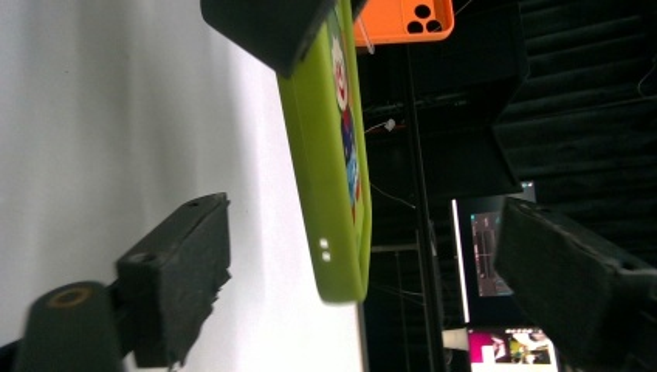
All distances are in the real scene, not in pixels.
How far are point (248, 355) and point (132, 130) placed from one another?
0.452 ft

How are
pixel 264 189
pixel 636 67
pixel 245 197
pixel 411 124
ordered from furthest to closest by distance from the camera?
1. pixel 636 67
2. pixel 411 124
3. pixel 264 189
4. pixel 245 197

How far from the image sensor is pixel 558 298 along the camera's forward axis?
0.224 feet

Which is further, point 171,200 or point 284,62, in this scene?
point 171,200

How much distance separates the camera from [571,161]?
5.040 ft

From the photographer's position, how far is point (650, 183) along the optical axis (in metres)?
1.453

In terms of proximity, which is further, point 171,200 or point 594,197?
point 594,197

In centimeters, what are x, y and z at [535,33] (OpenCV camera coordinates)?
(99.5, -73.4, 160.8)

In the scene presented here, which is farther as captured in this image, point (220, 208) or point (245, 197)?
point (245, 197)

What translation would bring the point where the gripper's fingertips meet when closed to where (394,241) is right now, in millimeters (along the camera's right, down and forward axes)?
(323, 271, 1586)

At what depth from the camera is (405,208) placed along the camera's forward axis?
1618 millimetres

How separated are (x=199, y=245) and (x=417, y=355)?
1.968m

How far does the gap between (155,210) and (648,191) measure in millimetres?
1966

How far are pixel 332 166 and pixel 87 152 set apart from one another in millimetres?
92

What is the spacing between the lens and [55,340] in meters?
0.047

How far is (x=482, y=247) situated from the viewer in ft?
4.954

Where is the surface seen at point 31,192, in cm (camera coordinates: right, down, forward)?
(-8.8, 0.2, 9.9)

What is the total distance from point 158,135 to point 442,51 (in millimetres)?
1261

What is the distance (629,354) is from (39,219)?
0.147 meters

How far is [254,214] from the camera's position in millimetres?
222

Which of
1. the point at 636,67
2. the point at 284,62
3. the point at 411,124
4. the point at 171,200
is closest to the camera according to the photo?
the point at 284,62

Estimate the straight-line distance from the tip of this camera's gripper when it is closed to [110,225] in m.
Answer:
0.089

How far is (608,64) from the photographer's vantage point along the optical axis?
1510 millimetres

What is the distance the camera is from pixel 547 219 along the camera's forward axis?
7.3 cm

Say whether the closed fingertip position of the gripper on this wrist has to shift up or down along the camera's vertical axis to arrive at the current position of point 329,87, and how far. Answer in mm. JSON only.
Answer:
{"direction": "up", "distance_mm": 29}

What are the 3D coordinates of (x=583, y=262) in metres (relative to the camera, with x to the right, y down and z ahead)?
(0.047, 0.014, 0.061)

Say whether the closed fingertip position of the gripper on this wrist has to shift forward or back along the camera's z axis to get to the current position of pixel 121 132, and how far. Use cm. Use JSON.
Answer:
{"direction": "forward", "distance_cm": 1.9}
